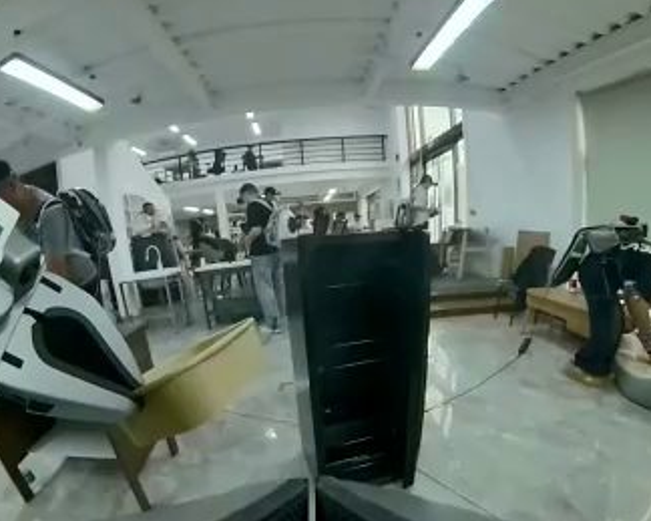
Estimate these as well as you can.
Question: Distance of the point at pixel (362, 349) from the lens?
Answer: 1.05 m

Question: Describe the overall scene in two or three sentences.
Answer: A large, bright indoor space with a shiny pale floor has an upper level with a dark railing at the back. A tall black cabinet stands in the centre, with a white machine and a yellowish, open-topped object to its left. Several people are standing or working around the room, some wearing backpacks, near tables and chairs.

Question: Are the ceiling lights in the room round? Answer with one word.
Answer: No

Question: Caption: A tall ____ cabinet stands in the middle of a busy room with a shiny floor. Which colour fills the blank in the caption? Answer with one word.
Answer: Black

